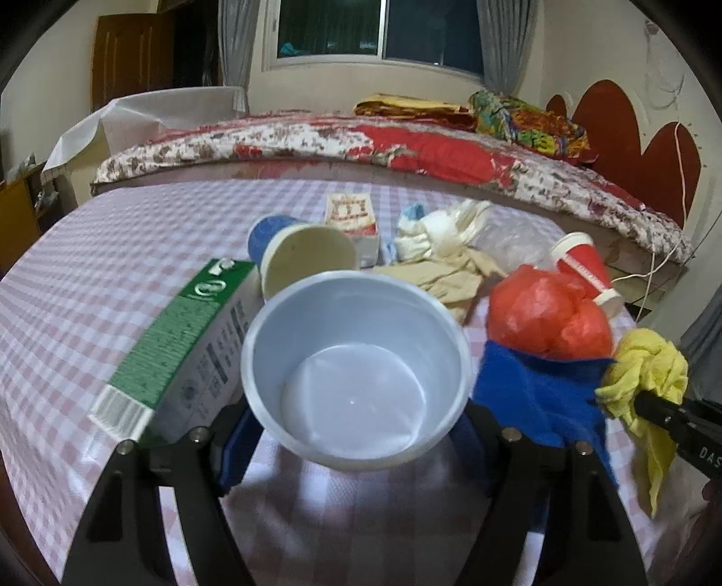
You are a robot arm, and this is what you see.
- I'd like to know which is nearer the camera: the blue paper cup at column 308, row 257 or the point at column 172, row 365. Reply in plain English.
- The point at column 172, row 365 is closer to the camera.
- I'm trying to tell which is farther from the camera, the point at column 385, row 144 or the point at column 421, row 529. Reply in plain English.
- Probably the point at column 385, row 144.
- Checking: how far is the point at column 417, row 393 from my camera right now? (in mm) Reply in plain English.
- The point at column 417, row 393 sits about 111 millimeters away.
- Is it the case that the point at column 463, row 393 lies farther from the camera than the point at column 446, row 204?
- nope
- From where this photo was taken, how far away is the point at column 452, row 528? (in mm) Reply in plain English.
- It's 95 millimeters away.
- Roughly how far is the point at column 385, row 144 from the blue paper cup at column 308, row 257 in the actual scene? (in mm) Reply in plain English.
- About 390 millimeters.
